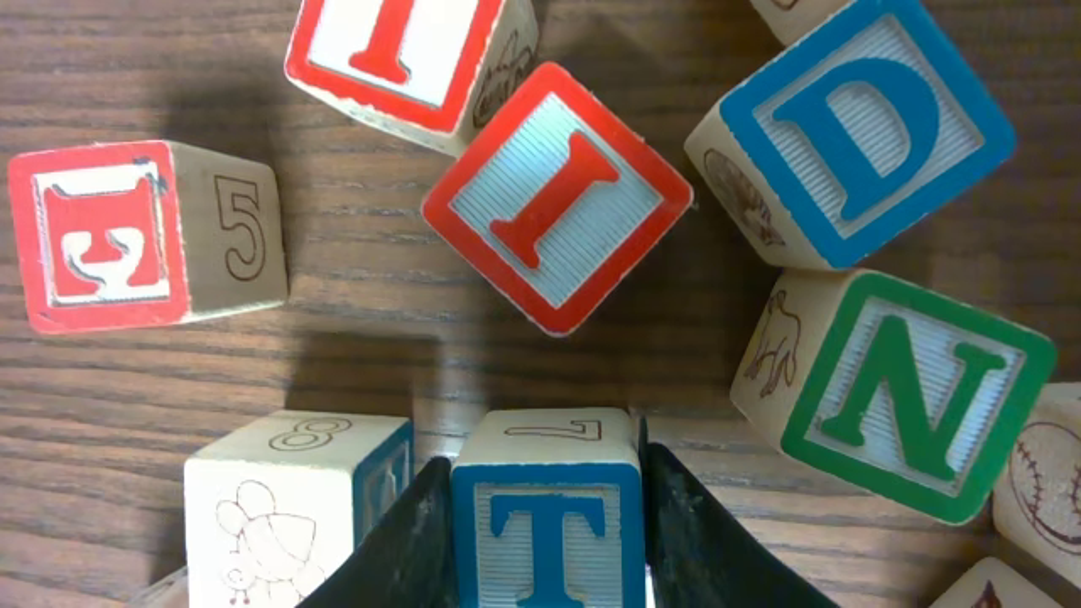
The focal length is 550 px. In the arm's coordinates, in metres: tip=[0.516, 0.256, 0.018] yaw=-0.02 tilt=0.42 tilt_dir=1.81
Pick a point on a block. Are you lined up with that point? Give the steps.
Block: at (558, 201)
Going straight down, the gripper lands at: (534, 502)
Offset right in the picture ≈ 0.005 m
Offset up in the picture ≈ 0.050 m
Picture right, in the arm's axes = (cos(yaw), sin(yaw)) = (cos(-0.02), sin(-0.02)) = (1.000, -0.020)
Picture up, in the arm's axes = (-sin(yaw), cos(yaw)) = (0.020, 1.000)
Move = offset right · picture right + offset up · picture up = 0.005 · (1.000, -0.020) + 0.050 · (0.020, 1.000) = (0.006, 0.050) m
Goal = tip + move = (0.516, 0.256) + (0.006, 0.050) = (0.522, 0.306) m
Distance to move = √(0.006² + 0.050²) = 0.050 m
Lined up (within 0.02 m)? 0.050 ≥ 0.02, so no
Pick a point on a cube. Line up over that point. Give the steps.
Cube: at (546, 475)
Going straight down, the gripper lands at: (534, 502)
Offset right in the picture ≈ 0.004 m
Offset up in the picture ≈ 0.010 m
Picture right, in the arm's axes = (cos(yaw), sin(yaw)) = (cos(-0.02), sin(-0.02)) = (1.000, -0.020)
Picture up, in the arm's axes = (-sin(yaw), cos(yaw)) = (0.020, 1.000)
Move = offset right · picture right + offset up · picture up = 0.004 · (1.000, -0.020) + 0.010 · (0.020, 1.000) = (0.004, 0.010) m
Goal = tip + move = (0.516, 0.256) + (0.004, 0.010) = (0.520, 0.266) m
Distance to move = √(0.004² + 0.010²) = 0.011 m
Lined up to begin with (within 0.02 m)? 0.011 < 0.02, so yes
